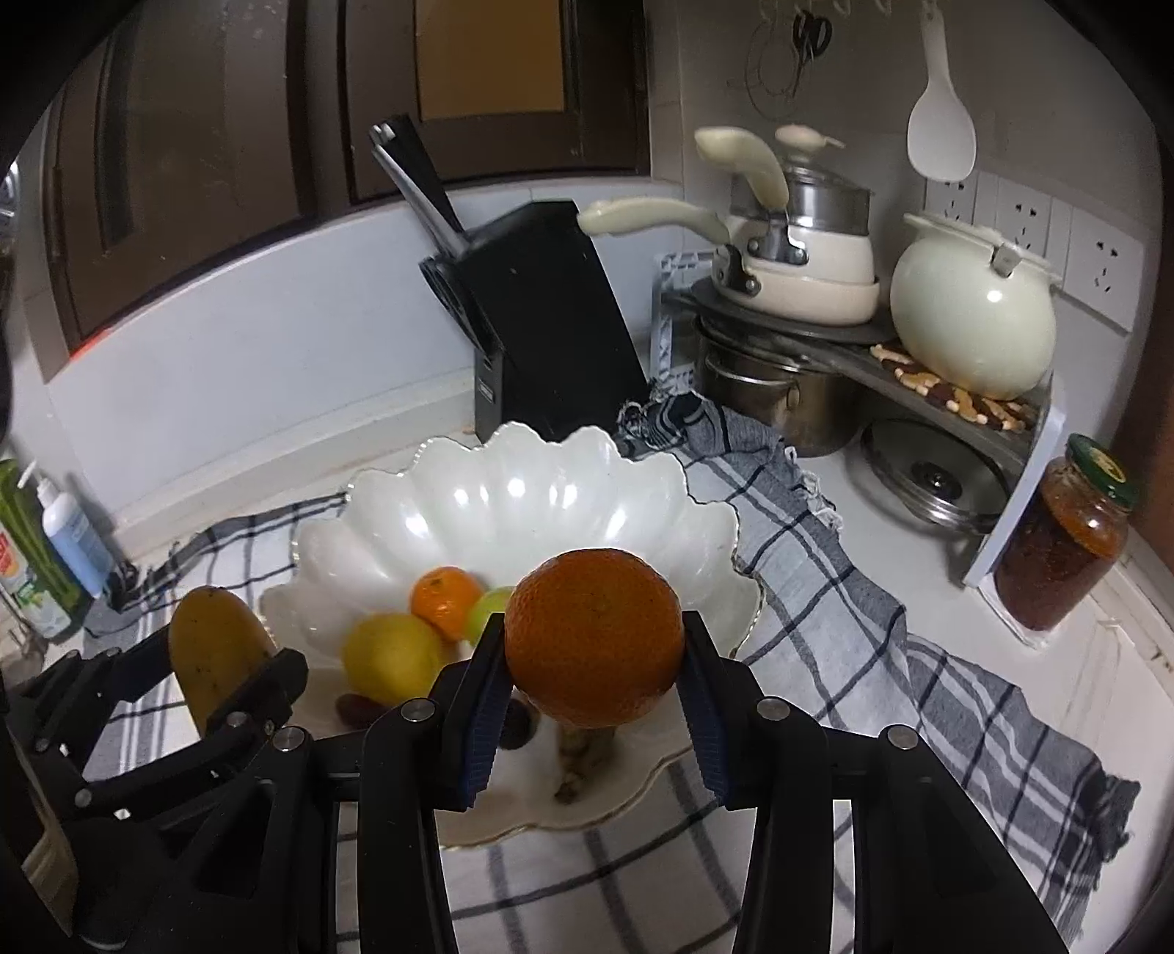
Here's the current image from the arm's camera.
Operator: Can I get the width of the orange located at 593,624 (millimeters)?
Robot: It's about 41 millimeters across.
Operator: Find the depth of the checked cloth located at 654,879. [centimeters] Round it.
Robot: Depth: 16 centimeters.
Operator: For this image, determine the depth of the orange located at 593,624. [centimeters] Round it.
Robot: Roughly 10 centimeters from the viewpoint.
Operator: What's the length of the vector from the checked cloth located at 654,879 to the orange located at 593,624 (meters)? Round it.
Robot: About 0.17 meters, straight-line.
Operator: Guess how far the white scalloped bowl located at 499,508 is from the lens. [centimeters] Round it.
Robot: It's about 34 centimeters away.
